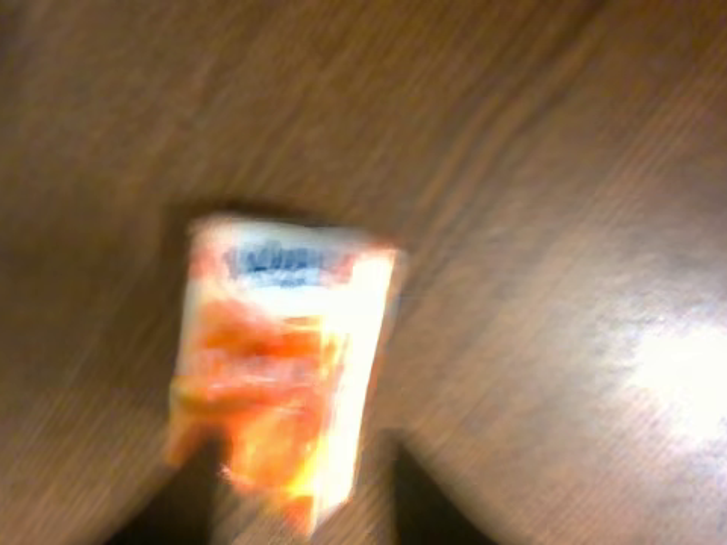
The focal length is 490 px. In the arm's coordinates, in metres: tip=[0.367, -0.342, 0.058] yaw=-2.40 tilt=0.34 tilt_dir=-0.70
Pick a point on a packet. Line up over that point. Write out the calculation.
Packet: pixel (293, 285)
Where the gripper would land: (306, 388)
Error right in the image ≈ -0.005 m
Error up in the image ≈ 0.027 m
Image right, in the arm's axes = (cos(yaw), sin(yaw)) = (cos(-2.40), sin(-2.40)) = (-0.737, -0.675)
Image up, in the arm's axes = (-sin(yaw), cos(yaw)) = (0.675, -0.737)
Move = error right × image right + error up × image up = -0.005 × (-0.737, -0.675) + 0.027 × (0.675, -0.737) = (0.022, -0.017) m
Target = tip + move = (0.367, -0.342) + (0.022, -0.017) = (0.389, -0.359) m
Length of the move = √(0.022² + (-0.017)²) = 0.028 m
Already lined up (within 0.02 m)? 0.028 ≥ 0.02, so no
